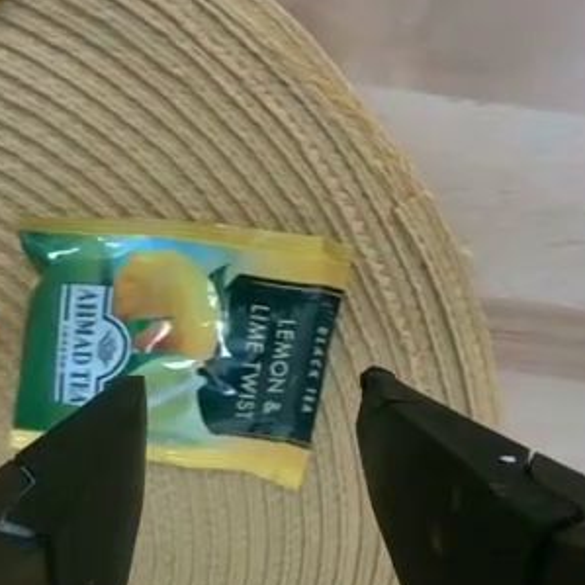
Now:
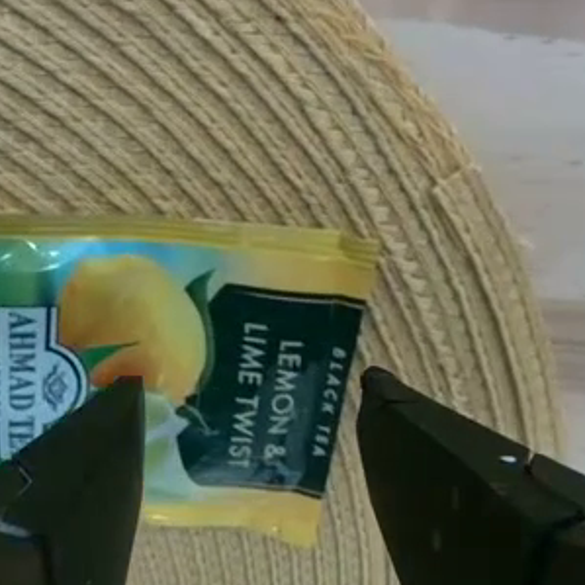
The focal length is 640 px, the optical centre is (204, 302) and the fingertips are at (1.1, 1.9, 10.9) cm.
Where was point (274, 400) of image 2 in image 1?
[273, 365]
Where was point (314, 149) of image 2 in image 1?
[307, 177]
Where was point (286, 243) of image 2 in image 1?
[284, 245]
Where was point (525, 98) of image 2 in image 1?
[465, 145]
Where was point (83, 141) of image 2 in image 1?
[138, 166]
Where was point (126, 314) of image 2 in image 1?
[163, 294]
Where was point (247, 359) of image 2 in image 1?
[253, 332]
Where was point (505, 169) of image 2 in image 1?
[450, 196]
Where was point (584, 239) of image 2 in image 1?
[511, 251]
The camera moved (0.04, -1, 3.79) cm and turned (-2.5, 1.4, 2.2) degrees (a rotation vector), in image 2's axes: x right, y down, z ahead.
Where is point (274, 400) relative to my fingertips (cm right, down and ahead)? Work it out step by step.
In image 1: (273, 365)
Lens distortion: small
With the camera's turn undone = (273, 365) rotated by (2.5, -1.4, -2.2) degrees = (259, 334)
Parallax in y = 334 − 400 = -66 px
Pixels from centre = 334 − 302 = 32 px
Depth = (focal length × move down − pixels from centre × move ahead) / parallax = (640 × (-1) − 32 × 3.79) / (-66) = (-640 − 121.28) / (-66) = -761.28 / (-66) = 11.5 cm
Right of the camera = (x − centre x) × depth / focal length = (274 − 204) × 11.5 / 640 = 1.3 cm
Down from the camera = (y − centre y) × depth / focal length = (400 − 302) × 11.5 / 640 = 1.8 cm
Offset = (right, down, depth) − fingertips = (1.3, 1.8, 11.5) − (1.1, 1.9, 10.9) = (0.2, -0.1, 0.6) cm
Between the fingers? maybe
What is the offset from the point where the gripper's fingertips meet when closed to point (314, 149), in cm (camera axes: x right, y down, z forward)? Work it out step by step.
In image 1: (307, 177)
Lens distortion: small
With the camera's turn undone = (307, 177) rotated by (2.5, -1.4, -2.2) degrees = (286, 145)
Parallax in x = 286 − 314 = -28 px
Pixels from centre = 286 − 204 = 82 px
Depth = (focal length × move right − pixels from centre × move ahead) / parallax = (640 × 0.04 − 82 × 3.79) / (-28) = (25.6 − 310.78) / (-28) = -285.18 / (-28) = 10.2 cm
Right of the camera = (x − centre x) × depth / focal length = (314 − 204) × 10.2 / 640 = 1.8 cm
Down from the camera = (y − centre y) × depth / focal length = (149 − 302) × 10.2 / 640 = -2.4 cm
Offset = (right, down, depth) − fingertips = (1.8, -2.4, 10.2) − (1.1, 1.9, 10.9) = (0.7, -4.3, -0.7) cm
Between the fingers? no
